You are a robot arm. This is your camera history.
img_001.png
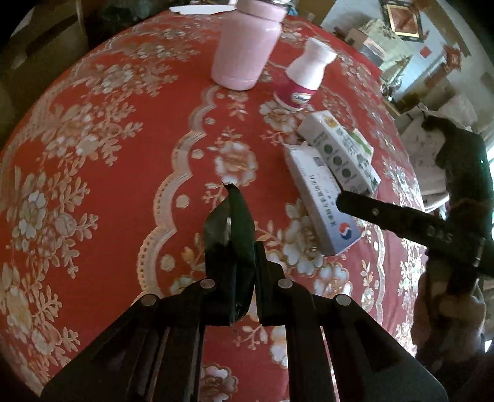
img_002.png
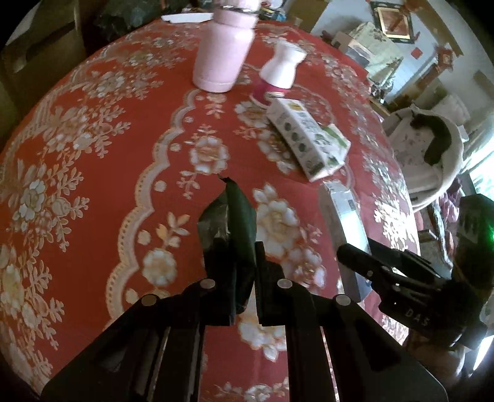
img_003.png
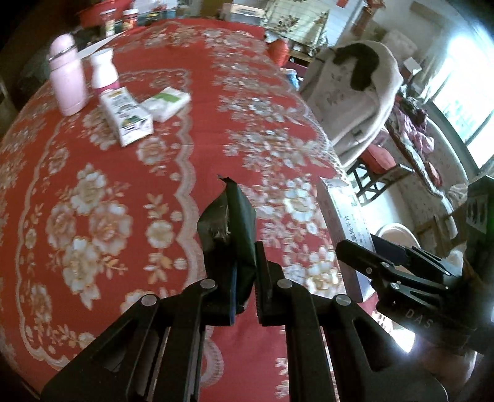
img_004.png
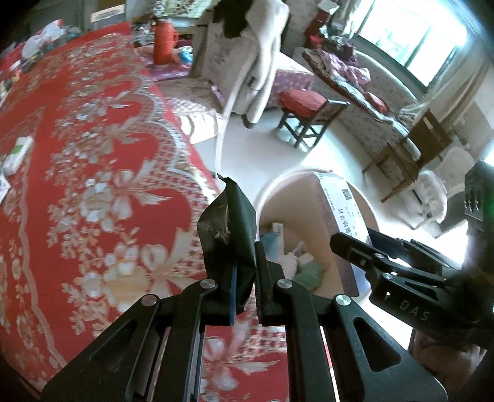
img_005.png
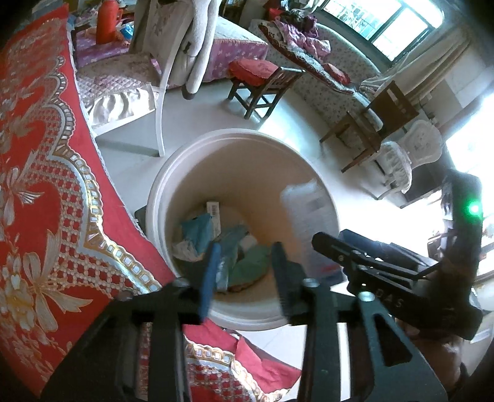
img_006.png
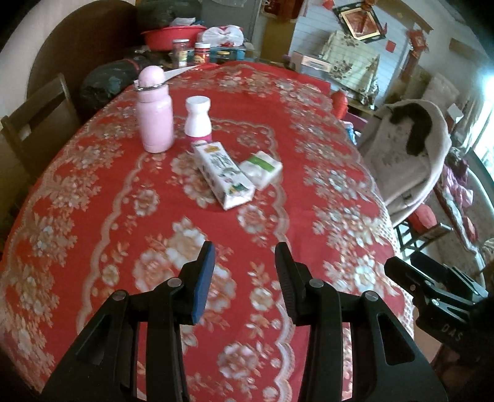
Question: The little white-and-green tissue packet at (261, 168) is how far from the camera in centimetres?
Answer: That's 31.7 cm.

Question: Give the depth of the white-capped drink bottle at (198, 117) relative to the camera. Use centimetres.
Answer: I'd say 28.9 cm.

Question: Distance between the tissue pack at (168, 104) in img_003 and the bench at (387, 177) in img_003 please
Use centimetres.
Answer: Around 148.2 cm, point to point.

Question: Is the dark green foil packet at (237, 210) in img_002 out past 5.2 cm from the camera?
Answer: Yes.

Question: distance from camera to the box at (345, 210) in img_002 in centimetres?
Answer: The camera is 16.3 cm from the box at (345, 210) in img_002.

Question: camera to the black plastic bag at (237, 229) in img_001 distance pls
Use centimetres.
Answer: It's about 9.7 cm away.

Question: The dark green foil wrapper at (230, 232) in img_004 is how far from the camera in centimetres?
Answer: About 10.1 cm from the camera.

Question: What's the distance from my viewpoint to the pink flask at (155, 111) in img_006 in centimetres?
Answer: 26.9 cm from the camera.

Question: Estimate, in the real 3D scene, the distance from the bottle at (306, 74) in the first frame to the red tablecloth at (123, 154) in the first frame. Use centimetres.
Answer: 22.3 cm or so.

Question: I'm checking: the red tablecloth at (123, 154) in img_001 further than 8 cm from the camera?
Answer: Yes.

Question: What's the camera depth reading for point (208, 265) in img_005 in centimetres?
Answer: Point (208, 265) in img_005 sits about 9.3 cm away.

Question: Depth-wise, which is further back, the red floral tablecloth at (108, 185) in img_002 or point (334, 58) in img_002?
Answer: Point (334, 58) in img_002 is further.

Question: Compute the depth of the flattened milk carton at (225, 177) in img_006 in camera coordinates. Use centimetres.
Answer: I'd say 26.9 cm.

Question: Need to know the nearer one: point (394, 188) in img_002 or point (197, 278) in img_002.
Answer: Point (197, 278) in img_002 is closest.

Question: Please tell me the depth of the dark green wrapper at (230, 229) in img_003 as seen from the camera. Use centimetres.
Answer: I'd estimate 10.0 cm.

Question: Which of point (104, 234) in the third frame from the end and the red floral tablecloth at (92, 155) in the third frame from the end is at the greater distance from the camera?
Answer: The red floral tablecloth at (92, 155) in the third frame from the end is deeper.

